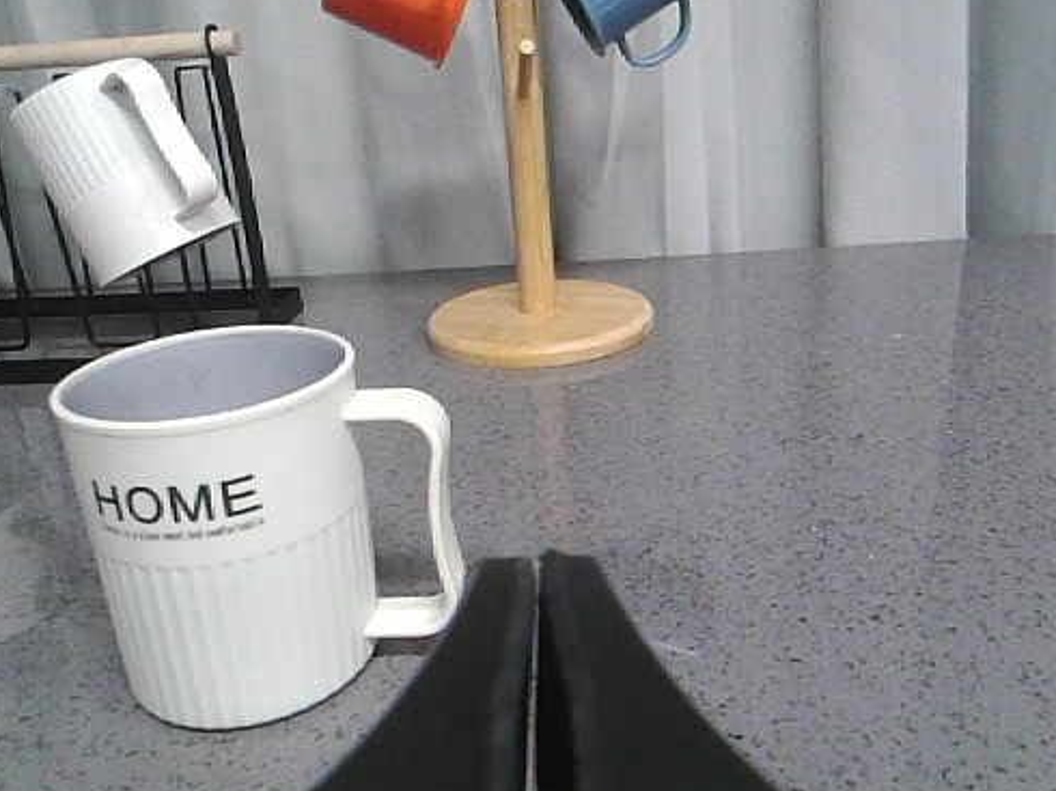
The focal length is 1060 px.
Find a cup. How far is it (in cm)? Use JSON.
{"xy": [235, 524], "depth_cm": 28.1}
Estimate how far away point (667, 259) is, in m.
0.758
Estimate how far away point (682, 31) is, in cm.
58.1
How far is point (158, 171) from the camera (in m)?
0.551
